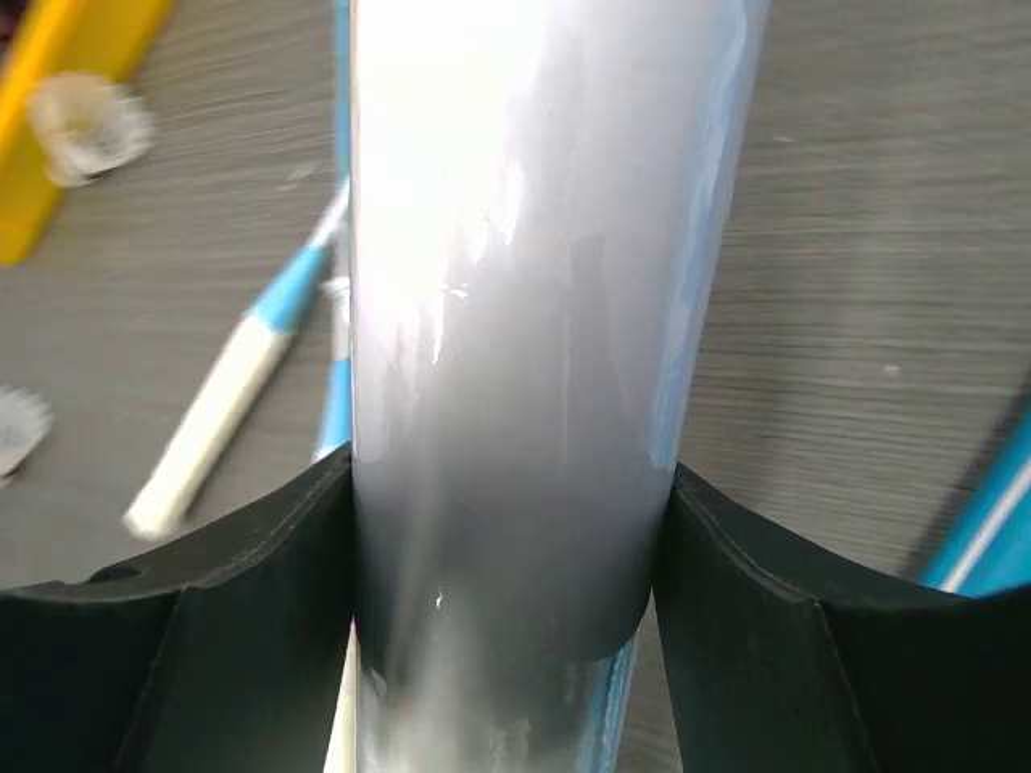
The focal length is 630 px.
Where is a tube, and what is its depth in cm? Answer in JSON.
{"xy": [550, 144], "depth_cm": 7.8}
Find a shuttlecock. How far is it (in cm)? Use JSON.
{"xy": [26, 417], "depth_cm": 48.4}
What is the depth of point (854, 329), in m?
0.21
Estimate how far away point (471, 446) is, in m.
0.09
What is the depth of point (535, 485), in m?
0.09
